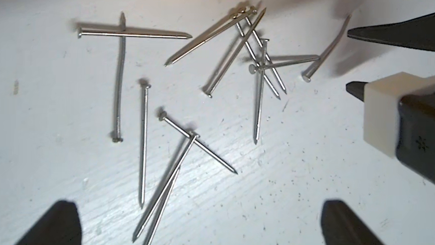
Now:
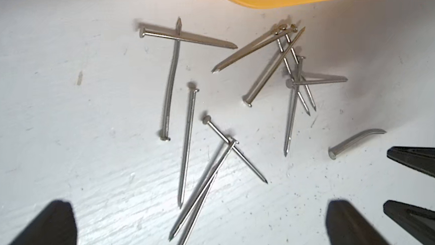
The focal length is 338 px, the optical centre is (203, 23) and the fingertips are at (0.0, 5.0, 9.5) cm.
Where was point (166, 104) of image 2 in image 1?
[116, 104]
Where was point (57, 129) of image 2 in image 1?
out of view
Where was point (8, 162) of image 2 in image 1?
out of view
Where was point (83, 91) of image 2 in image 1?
[21, 100]
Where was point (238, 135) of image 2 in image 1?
[200, 128]
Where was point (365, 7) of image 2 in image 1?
out of view
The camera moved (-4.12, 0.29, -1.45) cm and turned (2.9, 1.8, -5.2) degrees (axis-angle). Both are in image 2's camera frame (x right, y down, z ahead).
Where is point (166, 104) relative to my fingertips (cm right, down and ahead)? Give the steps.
Same point in image 1: (116, 104)
Lens distortion: small
With the camera's turn undone = (116, 104) rotated by (-2.9, -1.8, 5.2) degrees = (95, 114)
Shift in x = 95 - 166 = -71 px
Pixels from centre = 95 - 203 = -108 px
Depth = (focal length · move right - pixels from centre · move ahead) / shift = (338 · (-4.12) - (-108) · (-1.45)) / (-71) = (-1392.56 - 156.6) / (-71) = -1549.16 / (-71) = 21.8 cm
Right of the camera ≈ -2.4 cm
Down from the camera ≈ 4.9 cm
Offset = (right, down, depth) - fingertips = (-2.4, 4.9, 21.8) - (0.0, 5.0, 9.5) = (-2.4, -0.1, 12.3) cm
Between the fingers? no
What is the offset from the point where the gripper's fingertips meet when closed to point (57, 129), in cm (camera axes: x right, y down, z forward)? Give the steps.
Same point in image 1: out of view, so can't triangulate
Depth ≈ 19.3 cm
Right of the camera ≈ -8.4 cm
Down from the camera ≈ 5.7 cm
Offset = (right, down, depth) - fingertips = (-8.4, 5.7, 19.3) - (0.0, 5.0, 9.5) = (-8.4, 0.7, 9.8) cm
Between the fingers? no
